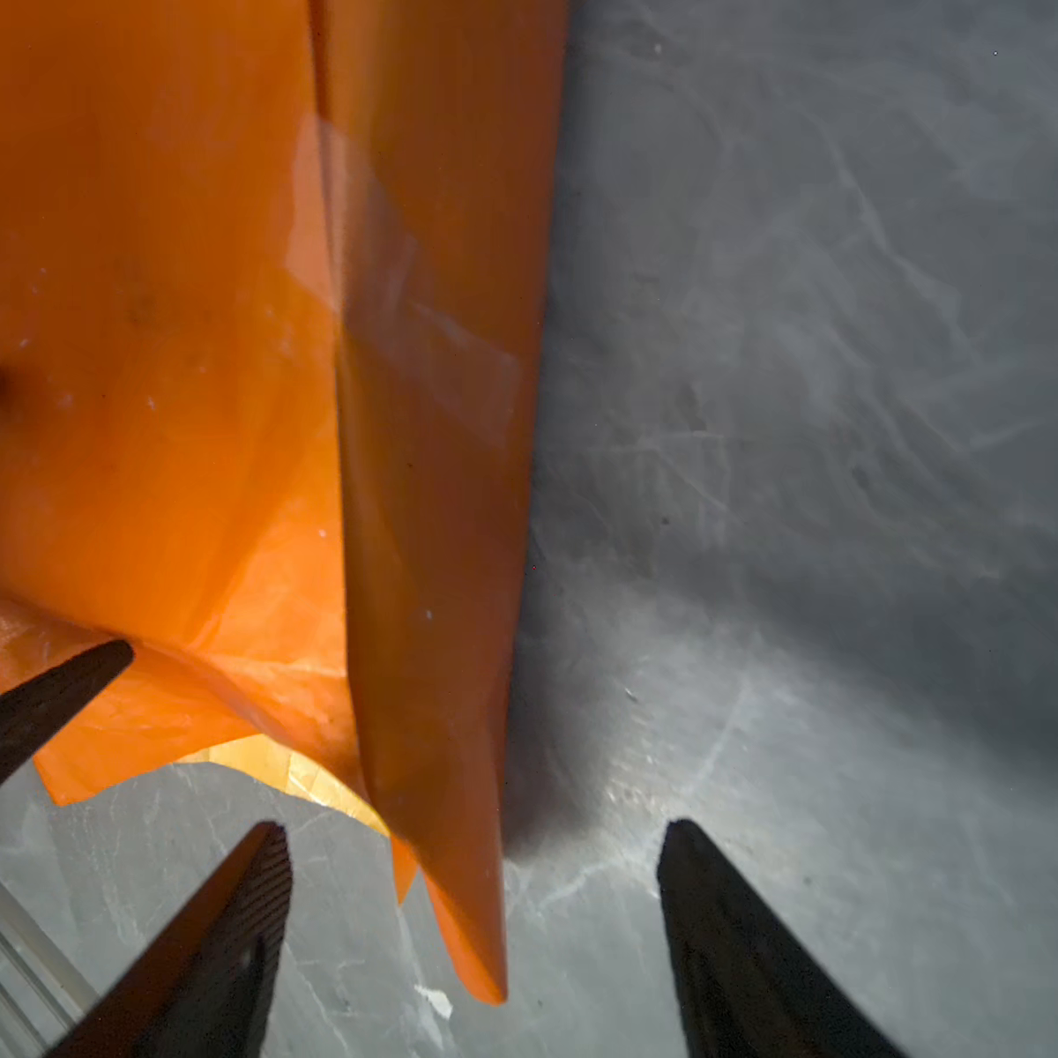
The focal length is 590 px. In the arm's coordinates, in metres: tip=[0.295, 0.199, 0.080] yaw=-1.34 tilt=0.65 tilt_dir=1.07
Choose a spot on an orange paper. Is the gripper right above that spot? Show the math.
Orange paper: pixel (228, 204)
Spot straight below the gripper: (593, 707)
Gap right in the image ~ -0.032 m
Gap up in the image ~ 0.094 m
Image right, in the arm's axes = (cos(yaw), sin(yaw)) = (cos(-1.34), sin(-1.34)) = (0.229, -0.973)
Image up, in the arm's axes = (-sin(yaw), cos(yaw)) = (0.973, 0.229)
Move = gap right * image right + gap up * image up = -0.032 * (0.229, -0.973) + 0.094 * (0.973, 0.229) = (0.084, 0.053) m
Goal = tip + move = (0.295, 0.199) + (0.084, 0.053) = (0.379, 0.252) m
Distance to move = sqrt(0.084**2 + 0.053**2) = 0.099 m
Lined up (within 0.02 m)? 0.099 >= 0.02, so no
